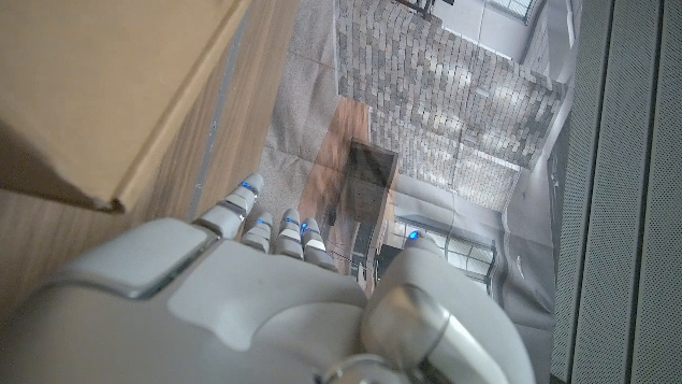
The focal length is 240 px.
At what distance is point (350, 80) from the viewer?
23.32 inches

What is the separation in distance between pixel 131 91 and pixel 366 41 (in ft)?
2.167

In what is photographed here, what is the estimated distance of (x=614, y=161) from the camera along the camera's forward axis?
44.80 inches

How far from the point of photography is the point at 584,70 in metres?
1.320

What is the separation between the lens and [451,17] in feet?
2.230

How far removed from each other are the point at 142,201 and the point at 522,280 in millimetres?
792

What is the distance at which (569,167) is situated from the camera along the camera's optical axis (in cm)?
131.0

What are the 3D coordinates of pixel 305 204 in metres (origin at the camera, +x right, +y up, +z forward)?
(-0.082, -0.028, 0.542)

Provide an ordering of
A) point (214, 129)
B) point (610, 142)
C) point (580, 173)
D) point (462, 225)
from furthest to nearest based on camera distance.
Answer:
point (580, 173)
point (610, 142)
point (462, 225)
point (214, 129)

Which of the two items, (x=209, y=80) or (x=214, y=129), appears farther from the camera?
(x=214, y=129)

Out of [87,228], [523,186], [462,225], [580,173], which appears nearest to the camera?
[87,228]

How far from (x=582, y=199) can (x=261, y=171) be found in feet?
5.134

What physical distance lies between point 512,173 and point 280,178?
61.8 cm

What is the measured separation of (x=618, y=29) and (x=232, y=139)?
187.1 centimetres

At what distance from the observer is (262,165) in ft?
1.735

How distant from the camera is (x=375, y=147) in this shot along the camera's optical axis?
0.582 meters

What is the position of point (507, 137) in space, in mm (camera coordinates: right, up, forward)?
(459, 139, 671)

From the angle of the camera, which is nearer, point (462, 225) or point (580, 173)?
point (462, 225)

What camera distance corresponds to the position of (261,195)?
52.1cm

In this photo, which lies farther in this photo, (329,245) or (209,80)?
(329,245)

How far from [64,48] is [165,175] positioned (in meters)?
0.169

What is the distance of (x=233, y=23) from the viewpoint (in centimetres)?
10.9

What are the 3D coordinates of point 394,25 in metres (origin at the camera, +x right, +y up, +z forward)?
(0.141, 0.407, 0.643)
